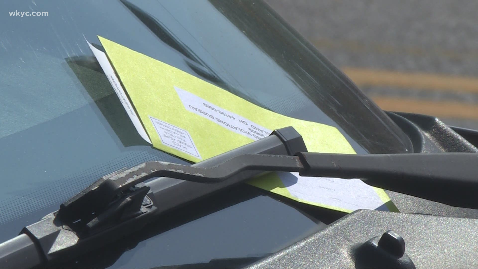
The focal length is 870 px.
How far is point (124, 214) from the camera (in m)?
0.386
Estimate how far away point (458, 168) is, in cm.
45.6
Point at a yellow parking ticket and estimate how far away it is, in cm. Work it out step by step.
Location: (230, 128)
Edge pixels: (103, 68), (392, 209)
Span in pixels = √((392 - 103)² + (209 - 68)²) = 322 px
Actual span ≈ 17.0 cm
Depth = focal length × actual span / span in pixels = 870 × 17.0 / 322 = 45.9 cm
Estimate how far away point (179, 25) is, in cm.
51.6
